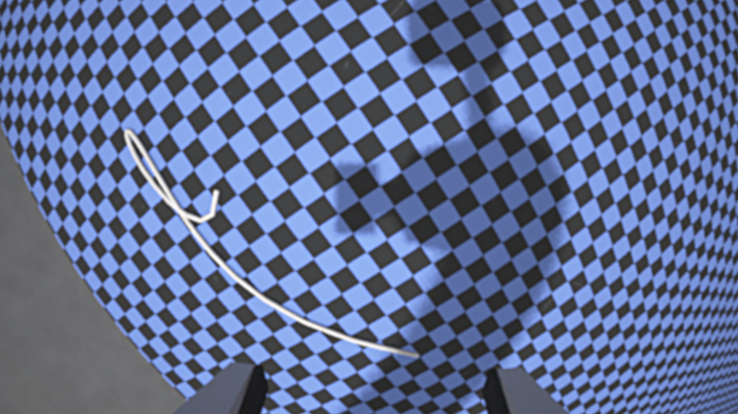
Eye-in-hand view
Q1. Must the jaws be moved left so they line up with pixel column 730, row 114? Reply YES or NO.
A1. NO

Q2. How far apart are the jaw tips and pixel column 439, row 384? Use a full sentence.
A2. The gap between the jaw tips and pixel column 439, row 384 is about 17.5 centimetres.

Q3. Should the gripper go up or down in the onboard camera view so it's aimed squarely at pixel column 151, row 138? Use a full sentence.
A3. In my own camera frame, to point at pixel column 151, row 138 I have to go up.

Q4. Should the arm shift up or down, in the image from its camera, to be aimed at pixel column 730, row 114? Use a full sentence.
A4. In image space, the end effector points at pixel column 730, row 114 after moving up.

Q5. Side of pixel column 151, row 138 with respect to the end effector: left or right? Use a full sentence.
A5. The lateral correction needed for pixel column 151, row 138 is to the left.

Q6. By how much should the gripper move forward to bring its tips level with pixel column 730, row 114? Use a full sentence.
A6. Along where the gripper points, the separation between its tips and pixel column 730, row 114 is 14.8 centimetres.

